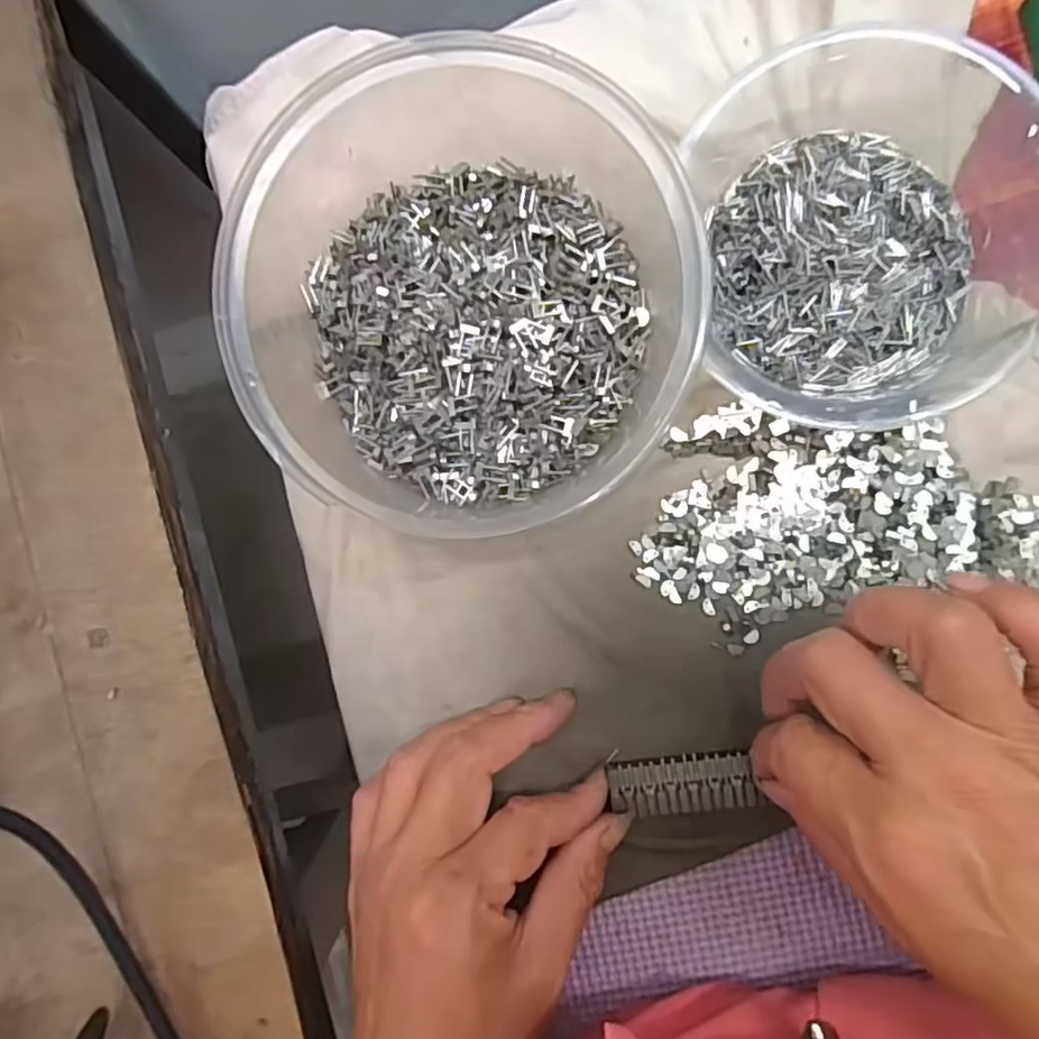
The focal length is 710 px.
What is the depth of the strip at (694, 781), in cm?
25.3
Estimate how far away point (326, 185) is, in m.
0.20
